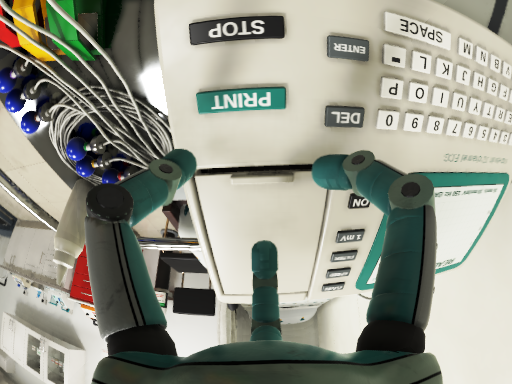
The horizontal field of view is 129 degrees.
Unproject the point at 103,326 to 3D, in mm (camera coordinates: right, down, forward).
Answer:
(-38, 33, 41)

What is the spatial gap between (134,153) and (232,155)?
14.8 cm

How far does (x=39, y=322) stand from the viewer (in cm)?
175.3

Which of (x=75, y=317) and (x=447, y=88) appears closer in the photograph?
(x=447, y=88)

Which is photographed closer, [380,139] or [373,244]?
[380,139]

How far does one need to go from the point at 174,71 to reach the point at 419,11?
17.2 centimetres

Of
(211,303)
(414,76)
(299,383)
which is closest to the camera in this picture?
(299,383)

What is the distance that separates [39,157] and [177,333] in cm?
206.3

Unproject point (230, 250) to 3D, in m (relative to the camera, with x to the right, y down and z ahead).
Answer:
(-0.024, 0.055, 0.210)

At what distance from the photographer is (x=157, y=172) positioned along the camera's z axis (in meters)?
0.093

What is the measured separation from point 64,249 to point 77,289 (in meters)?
2.293

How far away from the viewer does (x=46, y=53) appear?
0.367 feet

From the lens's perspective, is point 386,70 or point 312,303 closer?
point 386,70

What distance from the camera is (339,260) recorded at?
8.49 inches

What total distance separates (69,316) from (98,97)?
10.644 ft

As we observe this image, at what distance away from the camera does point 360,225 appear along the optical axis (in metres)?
0.193

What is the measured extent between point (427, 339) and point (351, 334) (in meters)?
0.733

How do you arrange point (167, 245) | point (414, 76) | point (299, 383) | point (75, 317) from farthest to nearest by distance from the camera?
point (75, 317) > point (167, 245) > point (414, 76) > point (299, 383)

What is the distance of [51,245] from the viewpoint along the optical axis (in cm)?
192.0

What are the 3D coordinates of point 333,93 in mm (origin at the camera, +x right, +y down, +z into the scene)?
(50, -63, 131)

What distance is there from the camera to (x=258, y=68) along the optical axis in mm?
124

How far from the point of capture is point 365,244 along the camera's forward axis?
0.208 meters

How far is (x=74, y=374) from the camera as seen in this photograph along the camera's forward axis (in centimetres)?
133.6
